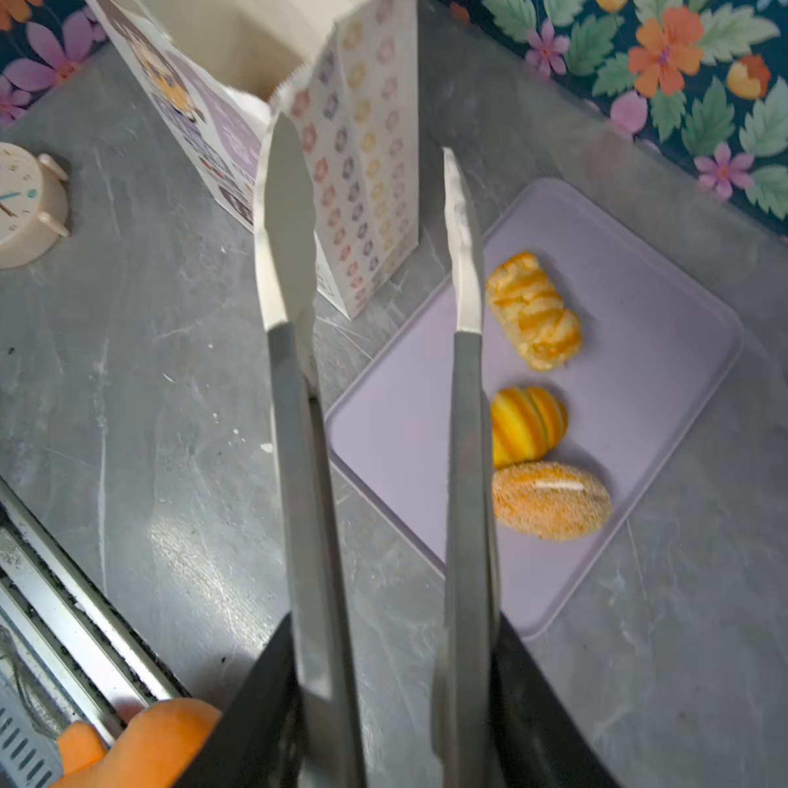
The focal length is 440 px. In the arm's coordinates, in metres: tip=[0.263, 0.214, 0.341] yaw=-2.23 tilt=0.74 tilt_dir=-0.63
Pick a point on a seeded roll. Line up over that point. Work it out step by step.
Seeded roll: pixel (549, 500)
Going straight down, the gripper lands at: (397, 540)
Gap right in the picture ≈ 0.127 m
Gap up in the picture ≈ 0.032 m
Picture right, in the arm's axes = (cos(yaw), sin(yaw)) = (cos(-2.23), sin(-2.23)) = (-0.612, -0.790)
Picture up, in the arm's axes = (-sin(yaw), cos(yaw)) = (0.790, -0.612)
Move = gap right · picture right + gap up · picture up = 0.127 · (-0.612, -0.790) + 0.032 · (0.790, -0.612) = (-0.052, -0.120) m
Goal = tip + move = (0.263, 0.214) + (-0.052, -0.120) = (0.211, 0.094) m
Distance to move = √((-0.052)² + (-0.120)²) = 0.131 m
Lined up before moving (within 0.02 m)? 0.131 ≥ 0.02, so no
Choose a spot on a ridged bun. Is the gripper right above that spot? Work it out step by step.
Ridged bun: pixel (526, 424)
Going straight down, the gripper lands at: (397, 540)
Gap right in the picture ≈ 0.114 m
Gap up in the picture ≈ 0.092 m
Picture right, in the arm's axes = (cos(yaw), sin(yaw)) = (cos(-2.23), sin(-2.23)) = (-0.612, -0.790)
Picture up, in the arm's axes = (-sin(yaw), cos(yaw)) = (0.790, -0.612)
Move = gap right · picture right + gap up · picture up = 0.114 · (-0.612, -0.790) + 0.092 · (0.790, -0.612) = (0.003, -0.146) m
Goal = tip + move = (0.263, 0.214) + (0.003, -0.146) = (0.266, 0.068) m
Distance to move = √(0.003² + (-0.146)²) = 0.146 m
Lined up (within 0.02 m)? 0.146 ≥ 0.02, so no
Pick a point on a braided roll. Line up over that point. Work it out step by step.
Braided roll: pixel (536, 310)
Going straight down, the gripper lands at: (397, 540)
Gap right in the picture ≈ 0.133 m
Gap up in the picture ≈ 0.194 m
Picture right, in the arm's axes = (cos(yaw), sin(yaw)) = (cos(-2.23), sin(-2.23)) = (-0.612, -0.790)
Picture up, in the arm's axes = (-sin(yaw), cos(yaw)) = (0.790, -0.612)
Move = gap right · picture right + gap up · picture up = 0.133 · (-0.612, -0.790) + 0.194 · (0.790, -0.612) = (0.072, -0.224) m
Goal = tip + move = (0.263, 0.214) + (0.072, -0.224) = (0.335, -0.010) m
Distance to move = √(0.072² + (-0.224)²) = 0.235 m
Lined up before moving (within 0.02 m)? 0.235 ≥ 0.02, so no
